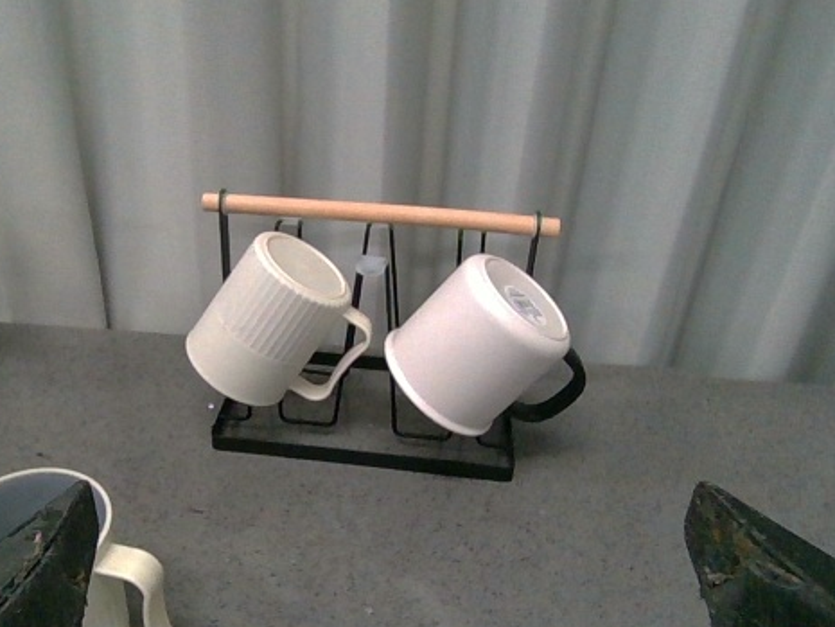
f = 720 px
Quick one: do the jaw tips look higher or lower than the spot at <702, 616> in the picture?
higher
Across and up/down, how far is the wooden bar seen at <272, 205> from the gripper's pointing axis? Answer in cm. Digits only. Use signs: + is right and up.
[-4.3, -10.3]
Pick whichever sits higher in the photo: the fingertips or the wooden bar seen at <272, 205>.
the wooden bar seen at <272, 205>
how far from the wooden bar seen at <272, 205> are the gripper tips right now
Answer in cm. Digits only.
42.6
